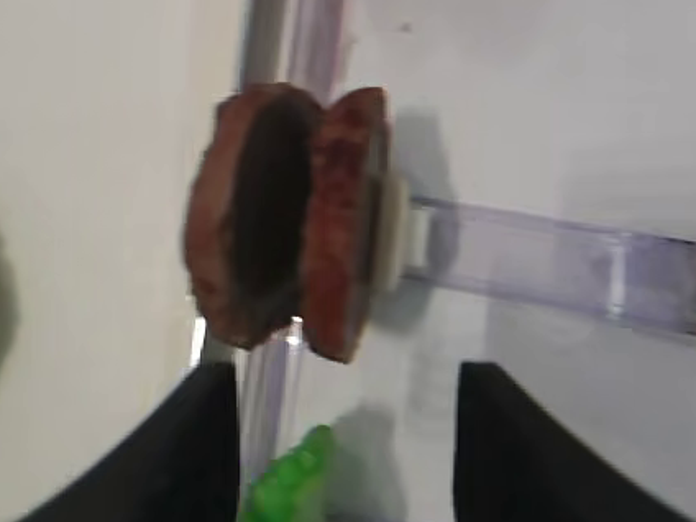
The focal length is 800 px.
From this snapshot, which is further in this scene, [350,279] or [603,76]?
[603,76]

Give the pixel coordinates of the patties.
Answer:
(294, 227)

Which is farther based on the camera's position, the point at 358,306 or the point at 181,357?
the point at 181,357

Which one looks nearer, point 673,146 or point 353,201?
point 353,201

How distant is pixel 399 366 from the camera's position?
12.27 inches

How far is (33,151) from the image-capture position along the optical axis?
329 mm

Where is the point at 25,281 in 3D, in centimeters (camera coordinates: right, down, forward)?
(-13.2, 0.8, 32.9)

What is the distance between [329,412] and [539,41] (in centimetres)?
16.4

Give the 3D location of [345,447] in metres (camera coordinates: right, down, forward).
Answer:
(-0.001, 0.073, 0.314)

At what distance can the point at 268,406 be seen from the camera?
0.317 m

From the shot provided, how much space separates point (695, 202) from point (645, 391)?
0.238ft

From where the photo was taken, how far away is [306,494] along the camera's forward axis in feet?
0.792

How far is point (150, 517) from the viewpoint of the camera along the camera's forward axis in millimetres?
77

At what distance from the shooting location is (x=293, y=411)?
1.039 ft

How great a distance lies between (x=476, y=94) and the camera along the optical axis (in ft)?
1.012

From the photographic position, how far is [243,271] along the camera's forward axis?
0.240 metres

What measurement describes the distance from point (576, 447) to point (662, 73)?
0.800 feet

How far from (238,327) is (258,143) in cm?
5.6
